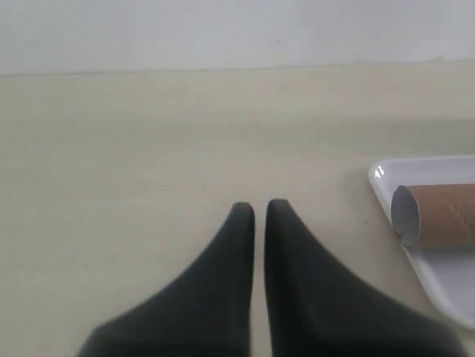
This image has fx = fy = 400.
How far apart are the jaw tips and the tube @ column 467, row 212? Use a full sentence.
The distance separating the tube @ column 467, row 212 from the fingertips is 23.7 centimetres.
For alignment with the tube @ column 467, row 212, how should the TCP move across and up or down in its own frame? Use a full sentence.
In the gripper frame, pointing the fingers straight at the tube @ column 467, row 212 calls for a shift of 15.1 centimetres to the right and 8.3 centimetres down.
